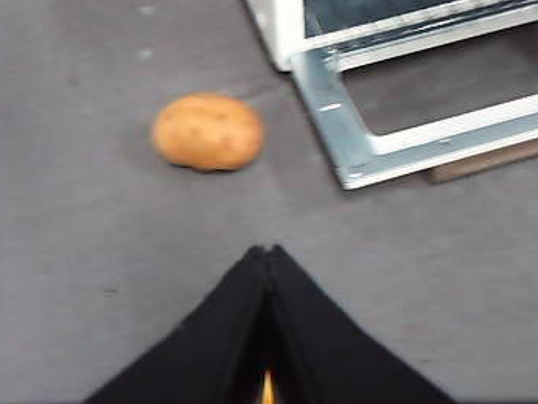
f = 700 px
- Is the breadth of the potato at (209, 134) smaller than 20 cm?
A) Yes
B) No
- A) Yes
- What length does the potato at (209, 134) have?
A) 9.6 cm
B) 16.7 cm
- A) 9.6 cm
